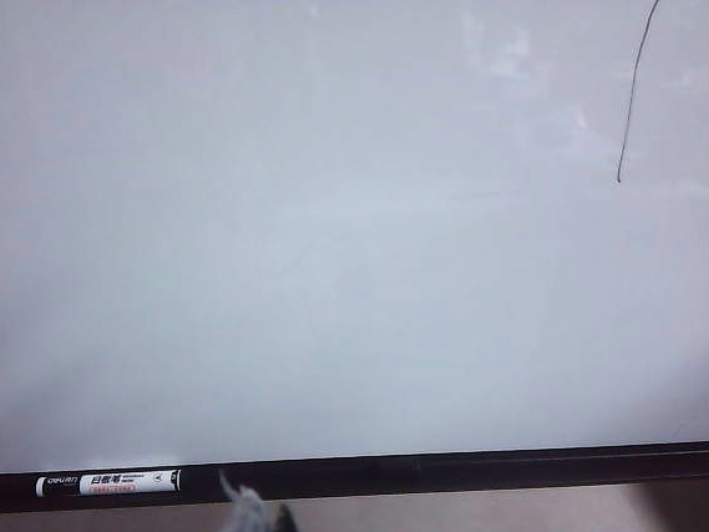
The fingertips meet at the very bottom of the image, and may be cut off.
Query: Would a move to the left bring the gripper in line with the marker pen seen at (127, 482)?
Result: yep
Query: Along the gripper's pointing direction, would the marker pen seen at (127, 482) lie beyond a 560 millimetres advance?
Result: nope
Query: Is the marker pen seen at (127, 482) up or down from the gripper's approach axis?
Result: down
